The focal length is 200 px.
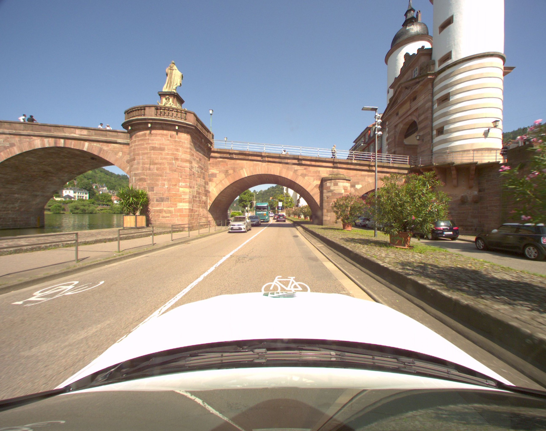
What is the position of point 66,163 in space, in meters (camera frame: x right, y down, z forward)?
(-26.76, -6.39, 26.00)

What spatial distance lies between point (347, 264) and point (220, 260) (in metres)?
3.99

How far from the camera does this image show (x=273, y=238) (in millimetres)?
13195

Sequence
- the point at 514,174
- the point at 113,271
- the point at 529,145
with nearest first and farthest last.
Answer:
the point at 529,145 < the point at 514,174 < the point at 113,271

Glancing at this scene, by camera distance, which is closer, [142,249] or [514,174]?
[514,174]

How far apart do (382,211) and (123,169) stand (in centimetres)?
2456

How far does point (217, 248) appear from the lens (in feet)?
31.1

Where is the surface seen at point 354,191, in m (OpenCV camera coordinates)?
(7.87, -2.31, 20.59)

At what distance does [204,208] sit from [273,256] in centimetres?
1469

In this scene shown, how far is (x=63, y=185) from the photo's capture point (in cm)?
2961

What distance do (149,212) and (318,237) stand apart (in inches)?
520

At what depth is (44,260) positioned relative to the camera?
20.2 feet

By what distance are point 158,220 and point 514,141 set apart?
18373mm

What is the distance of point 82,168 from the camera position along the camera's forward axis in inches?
1122

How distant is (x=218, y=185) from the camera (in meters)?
21.2

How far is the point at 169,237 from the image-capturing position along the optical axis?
500 inches

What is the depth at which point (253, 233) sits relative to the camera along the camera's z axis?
16.9m

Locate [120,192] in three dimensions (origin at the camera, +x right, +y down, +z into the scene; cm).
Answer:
(-1078, -148, 1405)

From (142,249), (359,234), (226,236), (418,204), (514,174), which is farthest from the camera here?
(226,236)

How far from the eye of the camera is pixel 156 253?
27.1 ft

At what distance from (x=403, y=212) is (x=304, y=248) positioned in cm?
418

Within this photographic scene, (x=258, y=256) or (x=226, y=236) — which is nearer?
(x=258, y=256)

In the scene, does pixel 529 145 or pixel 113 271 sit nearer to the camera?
pixel 529 145
